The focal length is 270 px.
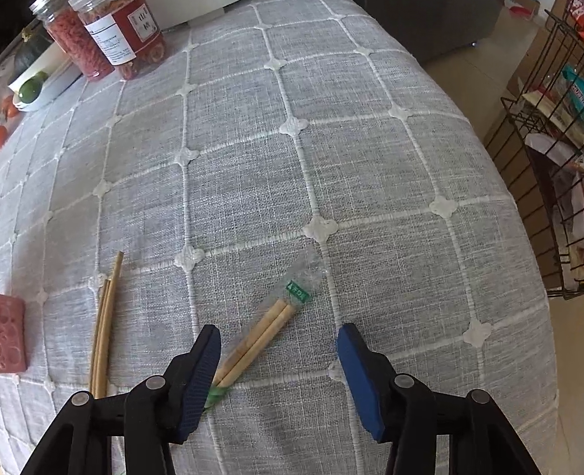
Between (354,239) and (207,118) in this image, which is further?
(207,118)

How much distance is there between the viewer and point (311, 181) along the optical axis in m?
0.14

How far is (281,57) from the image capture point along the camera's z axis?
0.594 ft

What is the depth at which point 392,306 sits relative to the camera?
12.1 cm

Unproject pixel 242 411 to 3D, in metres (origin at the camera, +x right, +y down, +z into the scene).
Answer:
(-0.024, 0.085, 0.111)

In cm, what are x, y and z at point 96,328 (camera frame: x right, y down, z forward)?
(-12.1, 5.4, 12.8)

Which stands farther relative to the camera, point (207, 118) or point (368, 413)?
point (207, 118)

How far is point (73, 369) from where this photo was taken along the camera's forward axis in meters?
0.12

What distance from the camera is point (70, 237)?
153mm

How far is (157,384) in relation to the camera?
6.9 cm

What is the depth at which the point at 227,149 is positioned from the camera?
15.8 centimetres

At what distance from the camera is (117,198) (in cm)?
15.7

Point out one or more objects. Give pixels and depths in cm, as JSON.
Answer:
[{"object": "grey checked tablecloth", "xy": [323, 149], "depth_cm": 15.1}]

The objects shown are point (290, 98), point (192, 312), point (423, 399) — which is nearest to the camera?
point (423, 399)

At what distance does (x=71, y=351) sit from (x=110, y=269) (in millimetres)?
68

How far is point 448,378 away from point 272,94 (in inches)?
7.90

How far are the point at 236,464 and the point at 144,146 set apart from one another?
211 millimetres

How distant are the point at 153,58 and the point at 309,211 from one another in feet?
0.71
